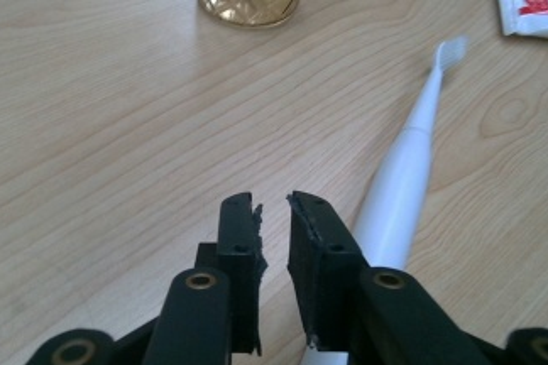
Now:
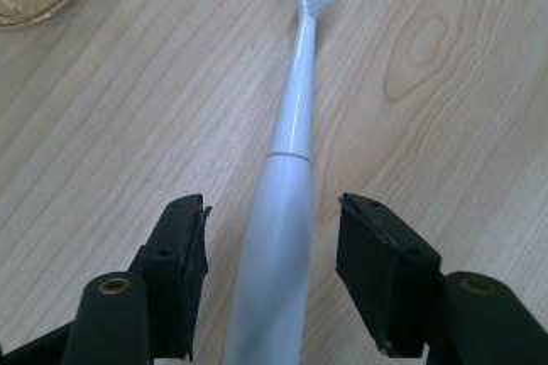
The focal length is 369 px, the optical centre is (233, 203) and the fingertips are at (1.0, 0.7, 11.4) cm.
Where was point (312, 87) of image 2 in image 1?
[435, 106]
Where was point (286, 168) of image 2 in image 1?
[417, 139]
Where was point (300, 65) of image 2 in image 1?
[428, 93]
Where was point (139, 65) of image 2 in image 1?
[315, 68]
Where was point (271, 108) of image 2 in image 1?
[399, 117]
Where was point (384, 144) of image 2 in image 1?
[477, 159]
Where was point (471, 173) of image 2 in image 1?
[540, 195]
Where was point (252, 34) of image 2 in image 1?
[394, 74]
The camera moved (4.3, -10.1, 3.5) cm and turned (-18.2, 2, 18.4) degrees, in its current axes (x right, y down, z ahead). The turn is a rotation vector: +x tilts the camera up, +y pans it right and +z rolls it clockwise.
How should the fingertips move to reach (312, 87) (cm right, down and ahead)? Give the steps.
In image 1: (435, 106)
Lens distortion: small
Without the rotation = (435, 106) rotated by (18.2, -2, -18.4) degrees = (386, -102)
Parallax in y = -102 − 87 = -189 px
Pixels from centre = -102 − 203 = -305 px
Depth = (focal length × move down − pixels from centre × move ahead) ÷ parallax = (369 × (-10.1) − (-305) × 3.5) ÷ (-189) = (-3726.9 − (-1067.5)) ÷ (-189) = -2659.4 ÷ (-189) = 14.1 cm
Right of the camera = (x − centre x) × depth ÷ focal length = (312 − 233) × 14.1 ÷ 369 = 3.0 cm
Down from the camera = (y − centre y) × depth ÷ focal length = (87 − 203) × 14.1 ÷ 369 = -4.4 cm
Offset = (right, down, depth) − fingertips = (3.0, -4.4, 14.1) − (1.0, 0.7, 11.4) = (2.0, -5.1, 2.7) cm
Would closing now pinch that exact spot? no
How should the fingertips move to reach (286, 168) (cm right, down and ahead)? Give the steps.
In image 1: (417, 139)
Lens distortion: small
Without the rotation = (417, 139) rotated by (18.2, -2, -18.4) degrees = (373, -53)
Parallax in y = -53 − 168 = -221 px
Pixels from centre = -53 − 203 = -256 px
Depth = (focal length × move down − pixels from centre × move ahead) ÷ parallax = (369 × (-10.1) − (-256) × 3.5) ÷ (-221) = (-3726.9 − (-896)) ÷ (-221) = -2830.9 ÷ (-221) = 12.8 cm
Right of the camera = (x − centre x) × depth ÷ focal length = (286 − 233) × 12.8 ÷ 369 = 1.8 cm
Down from the camera = (y − centre y) × depth ÷ focal length = (168 − 203) × 12.8 ÷ 369 = -1.2 cm
Offset = (right, down, depth) − fingertips = (1.8, -1.2, 12.8) − (1.0, 0.7, 11.4) = (0.8, -1.9, 1.4) cm
Would closing now pinch that exact spot? no
